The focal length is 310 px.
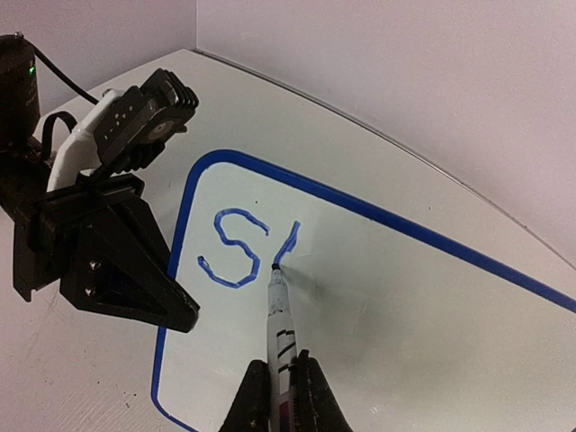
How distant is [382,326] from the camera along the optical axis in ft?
0.43

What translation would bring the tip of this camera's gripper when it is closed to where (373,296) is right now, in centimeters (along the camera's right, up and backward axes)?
(3.8, 1.7, -3.4)

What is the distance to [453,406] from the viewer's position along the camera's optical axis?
130mm

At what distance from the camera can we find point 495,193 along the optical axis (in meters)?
0.46

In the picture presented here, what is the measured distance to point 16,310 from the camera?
24.1cm

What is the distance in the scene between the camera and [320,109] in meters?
0.53

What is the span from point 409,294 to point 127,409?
9.84 inches

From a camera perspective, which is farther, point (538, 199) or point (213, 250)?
point (538, 199)

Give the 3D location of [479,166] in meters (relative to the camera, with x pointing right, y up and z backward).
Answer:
(0.342, 0.088, -0.457)

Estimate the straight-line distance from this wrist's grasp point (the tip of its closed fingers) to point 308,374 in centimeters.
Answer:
1.8

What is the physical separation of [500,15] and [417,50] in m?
0.15

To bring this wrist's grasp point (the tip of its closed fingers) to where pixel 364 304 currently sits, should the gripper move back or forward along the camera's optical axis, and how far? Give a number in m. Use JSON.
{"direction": "forward", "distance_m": 0.036}

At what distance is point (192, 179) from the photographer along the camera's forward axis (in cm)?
13.7

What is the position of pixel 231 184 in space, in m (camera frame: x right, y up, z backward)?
(-0.021, 0.014, -0.133)

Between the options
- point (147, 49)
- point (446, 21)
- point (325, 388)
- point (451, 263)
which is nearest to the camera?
point (325, 388)

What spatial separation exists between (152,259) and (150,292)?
0.056ft

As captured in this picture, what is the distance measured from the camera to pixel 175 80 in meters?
0.13

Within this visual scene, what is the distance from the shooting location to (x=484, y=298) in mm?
113

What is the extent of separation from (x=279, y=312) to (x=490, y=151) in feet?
1.62

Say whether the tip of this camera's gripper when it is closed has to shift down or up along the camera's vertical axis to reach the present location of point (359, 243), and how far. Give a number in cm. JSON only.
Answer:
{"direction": "up", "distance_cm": 4.0}

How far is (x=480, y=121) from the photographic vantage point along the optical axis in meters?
0.41

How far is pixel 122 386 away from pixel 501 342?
28.6 cm

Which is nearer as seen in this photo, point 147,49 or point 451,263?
point 451,263

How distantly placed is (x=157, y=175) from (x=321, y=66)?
14.61 inches

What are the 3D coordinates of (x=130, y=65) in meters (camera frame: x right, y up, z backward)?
(-0.340, 0.346, -0.593)

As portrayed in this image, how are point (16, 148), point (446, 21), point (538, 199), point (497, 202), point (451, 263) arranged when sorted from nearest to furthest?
1. point (451, 263)
2. point (16, 148)
3. point (446, 21)
4. point (538, 199)
5. point (497, 202)
